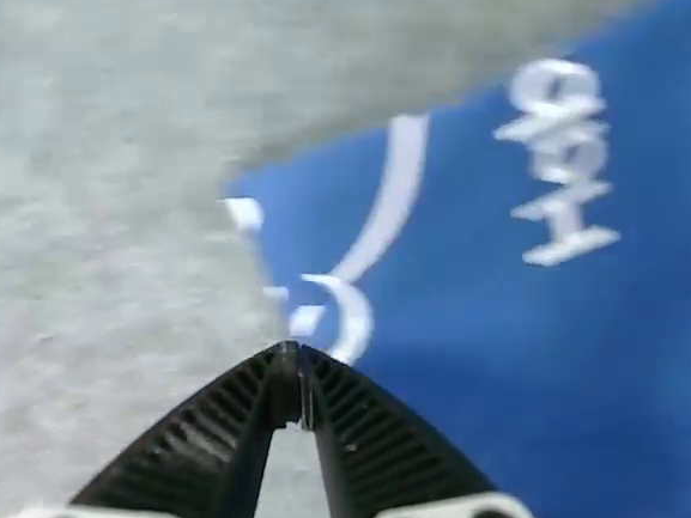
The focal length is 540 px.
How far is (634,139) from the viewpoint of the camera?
0.140 meters

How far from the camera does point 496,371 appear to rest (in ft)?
0.502

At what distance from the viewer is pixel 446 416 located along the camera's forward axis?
0.156m

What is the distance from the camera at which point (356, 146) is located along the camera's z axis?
5.58 inches

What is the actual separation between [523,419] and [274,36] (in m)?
0.124

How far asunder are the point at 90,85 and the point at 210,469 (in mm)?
107

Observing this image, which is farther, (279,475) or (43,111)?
(279,475)

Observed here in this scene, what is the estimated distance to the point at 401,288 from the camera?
0.485ft

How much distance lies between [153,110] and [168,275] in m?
0.047

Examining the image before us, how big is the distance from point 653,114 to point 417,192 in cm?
6.2

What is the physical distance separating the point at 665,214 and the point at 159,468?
0.133 metres

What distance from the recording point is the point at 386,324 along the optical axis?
0.493 feet

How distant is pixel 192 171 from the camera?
149 mm

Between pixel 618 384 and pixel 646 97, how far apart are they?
0.076 meters

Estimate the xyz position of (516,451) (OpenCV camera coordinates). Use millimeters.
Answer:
(49, 55, 159)

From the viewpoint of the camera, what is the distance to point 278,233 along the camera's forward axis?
0.485ft

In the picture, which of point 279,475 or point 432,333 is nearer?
point 432,333

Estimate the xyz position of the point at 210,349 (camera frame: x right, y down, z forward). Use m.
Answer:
(-0.041, 0.028, 0.165)

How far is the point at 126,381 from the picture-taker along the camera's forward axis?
16.8cm

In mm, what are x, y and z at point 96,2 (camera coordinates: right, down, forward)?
(-63, -65, 136)

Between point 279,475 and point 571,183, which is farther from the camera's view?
point 279,475
